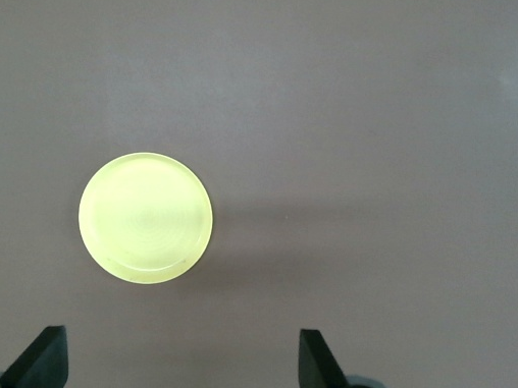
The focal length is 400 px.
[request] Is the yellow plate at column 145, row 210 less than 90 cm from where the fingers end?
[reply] yes
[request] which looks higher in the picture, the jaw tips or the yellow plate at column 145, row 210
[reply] the yellow plate at column 145, row 210
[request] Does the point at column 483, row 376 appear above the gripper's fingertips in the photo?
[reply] no
